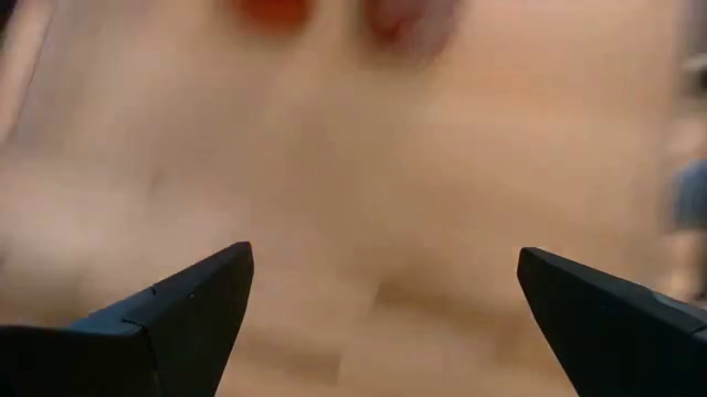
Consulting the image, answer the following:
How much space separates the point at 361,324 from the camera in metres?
0.345

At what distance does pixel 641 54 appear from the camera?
36.3cm

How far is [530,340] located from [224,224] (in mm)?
317

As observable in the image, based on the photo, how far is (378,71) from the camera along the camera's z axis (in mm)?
374

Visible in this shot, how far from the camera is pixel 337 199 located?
0.360m

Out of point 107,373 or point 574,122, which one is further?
point 574,122

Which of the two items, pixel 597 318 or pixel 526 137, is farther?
pixel 526 137

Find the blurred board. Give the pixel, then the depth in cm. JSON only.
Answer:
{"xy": [365, 165], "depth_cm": 36.3}

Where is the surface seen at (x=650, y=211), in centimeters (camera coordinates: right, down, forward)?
(27.9, 1.2, 34.6)

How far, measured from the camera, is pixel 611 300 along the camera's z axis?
74 millimetres

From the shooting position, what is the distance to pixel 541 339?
0.337 metres

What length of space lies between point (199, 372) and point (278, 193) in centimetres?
29.4

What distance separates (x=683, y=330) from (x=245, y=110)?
379 millimetres

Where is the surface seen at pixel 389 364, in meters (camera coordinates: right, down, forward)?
(0.025, 0.157, 0.340)

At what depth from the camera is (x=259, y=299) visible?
1.156ft

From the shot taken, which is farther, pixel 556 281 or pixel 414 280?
pixel 414 280

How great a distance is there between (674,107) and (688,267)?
6.22 inches

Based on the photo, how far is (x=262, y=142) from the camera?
1.216 feet
